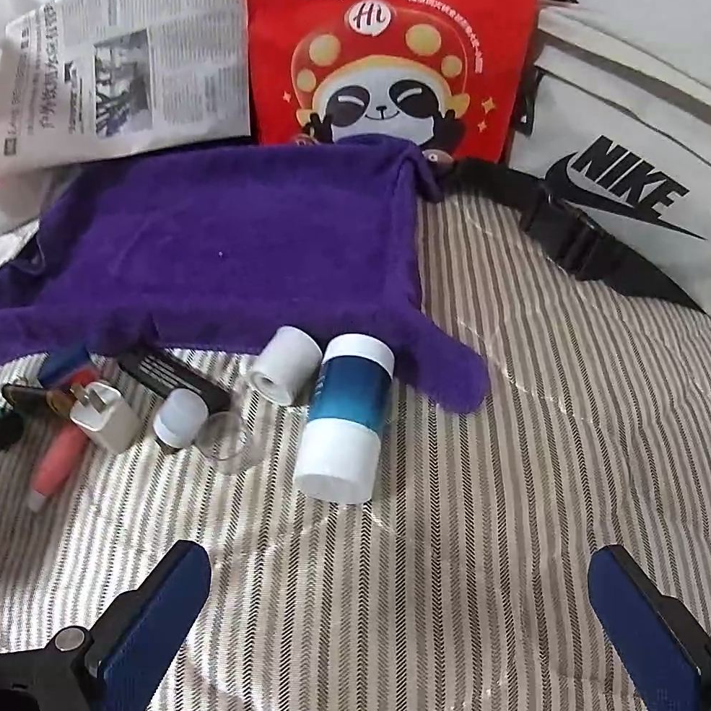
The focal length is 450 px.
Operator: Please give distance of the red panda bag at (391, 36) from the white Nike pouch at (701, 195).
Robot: About 10.4in.
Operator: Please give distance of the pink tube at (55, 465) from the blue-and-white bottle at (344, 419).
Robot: About 6.6in.
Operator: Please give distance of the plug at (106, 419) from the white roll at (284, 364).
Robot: About 3.9in.
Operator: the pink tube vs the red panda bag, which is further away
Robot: The red panda bag.
